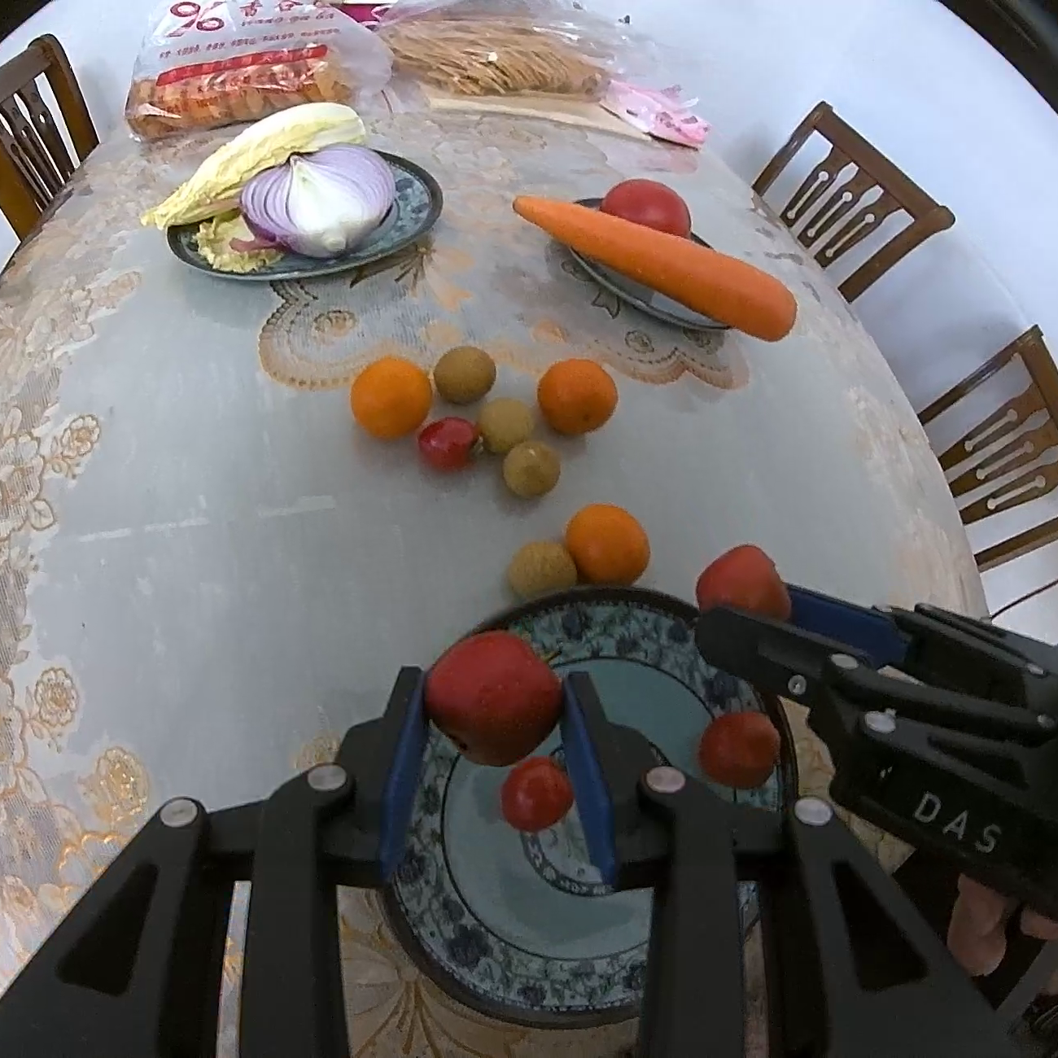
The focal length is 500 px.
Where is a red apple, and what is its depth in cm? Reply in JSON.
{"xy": [495, 709], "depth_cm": 10.5}
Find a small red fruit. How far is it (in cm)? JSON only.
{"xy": [448, 442], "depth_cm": 19.6}
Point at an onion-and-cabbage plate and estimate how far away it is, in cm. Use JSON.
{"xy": [421, 220], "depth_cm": 24.9}
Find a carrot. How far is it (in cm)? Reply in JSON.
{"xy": [662, 265], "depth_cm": 24.1}
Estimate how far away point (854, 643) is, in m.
0.13
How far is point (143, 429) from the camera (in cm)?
18.7
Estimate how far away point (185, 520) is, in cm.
17.9
